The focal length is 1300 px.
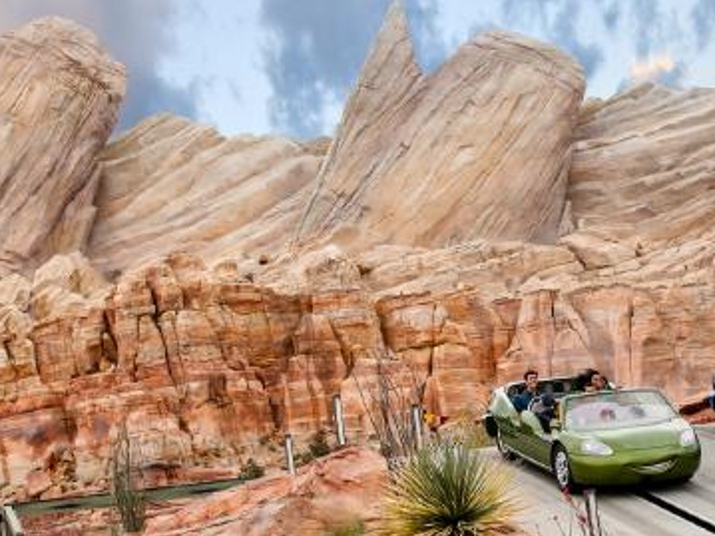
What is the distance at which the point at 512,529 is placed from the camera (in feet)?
45.5

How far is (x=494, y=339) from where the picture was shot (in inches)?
2066

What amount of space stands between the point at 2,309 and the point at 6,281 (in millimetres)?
2614

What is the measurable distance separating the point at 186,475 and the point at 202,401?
11.4ft

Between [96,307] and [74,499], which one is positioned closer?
[74,499]

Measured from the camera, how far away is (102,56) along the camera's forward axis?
6594cm

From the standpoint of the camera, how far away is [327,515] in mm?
16058

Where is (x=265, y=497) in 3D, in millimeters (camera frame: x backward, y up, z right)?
(-18741, -3253, -1292)

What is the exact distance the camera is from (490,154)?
60573 millimetres

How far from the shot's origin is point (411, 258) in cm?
5709

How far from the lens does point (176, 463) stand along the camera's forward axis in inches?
2026

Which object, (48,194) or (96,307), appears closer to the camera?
(96,307)

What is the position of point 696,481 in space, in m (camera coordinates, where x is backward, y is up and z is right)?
(-16.83, -2.80, 4.43)

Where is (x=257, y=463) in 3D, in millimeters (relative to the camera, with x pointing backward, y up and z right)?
(-52235, -7727, -3917)

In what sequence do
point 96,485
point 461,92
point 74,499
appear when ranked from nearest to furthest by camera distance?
point 74,499, point 96,485, point 461,92

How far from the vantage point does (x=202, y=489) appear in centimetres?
3218

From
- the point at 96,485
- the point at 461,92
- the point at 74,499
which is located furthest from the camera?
the point at 461,92

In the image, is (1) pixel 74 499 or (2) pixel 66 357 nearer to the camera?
(1) pixel 74 499

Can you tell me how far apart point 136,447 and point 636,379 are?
19479 millimetres

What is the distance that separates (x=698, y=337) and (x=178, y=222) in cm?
2934

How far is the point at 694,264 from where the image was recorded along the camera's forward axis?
53.1 metres

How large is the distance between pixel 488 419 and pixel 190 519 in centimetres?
527

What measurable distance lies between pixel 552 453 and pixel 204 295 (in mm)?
37594
